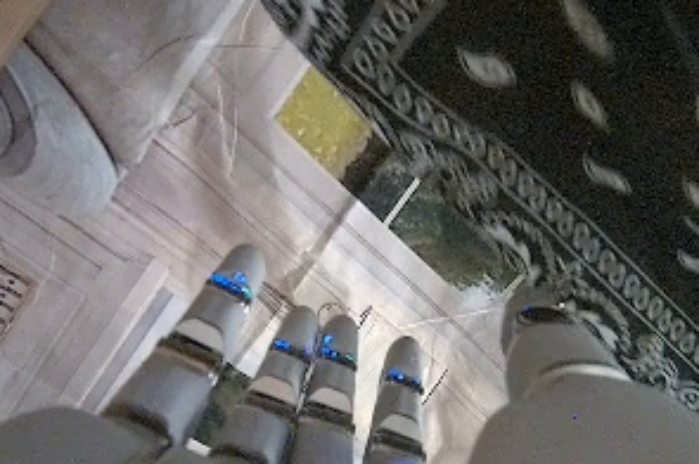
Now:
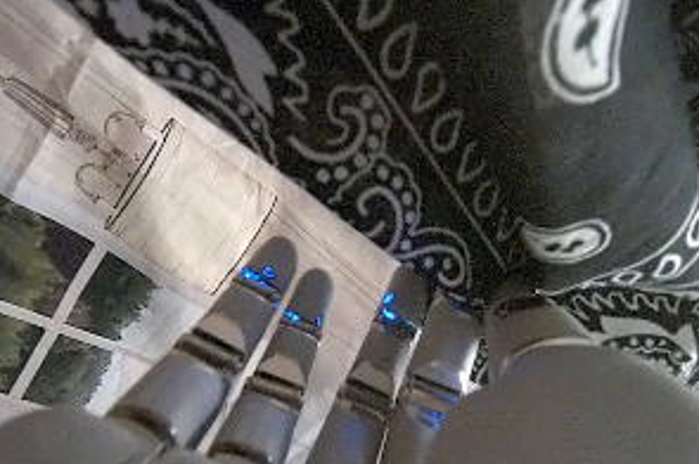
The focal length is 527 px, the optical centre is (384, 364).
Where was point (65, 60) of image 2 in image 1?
[297, 264]
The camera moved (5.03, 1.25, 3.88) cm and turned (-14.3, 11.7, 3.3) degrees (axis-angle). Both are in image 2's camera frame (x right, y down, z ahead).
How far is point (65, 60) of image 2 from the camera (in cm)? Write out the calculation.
Match in image 1: (297, 264)
Lens distortion: small, but non-square pixels can throw off triangulation
Depth by eye ≈ 37.8 cm
